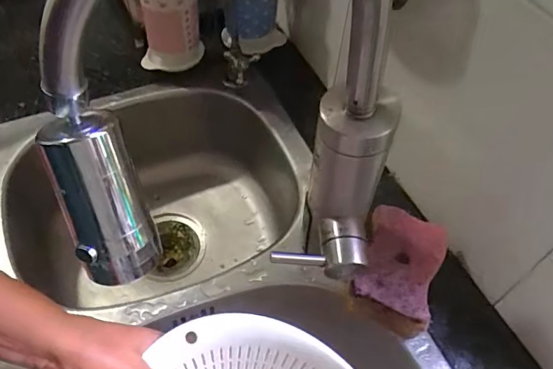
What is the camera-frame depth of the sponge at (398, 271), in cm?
46.1
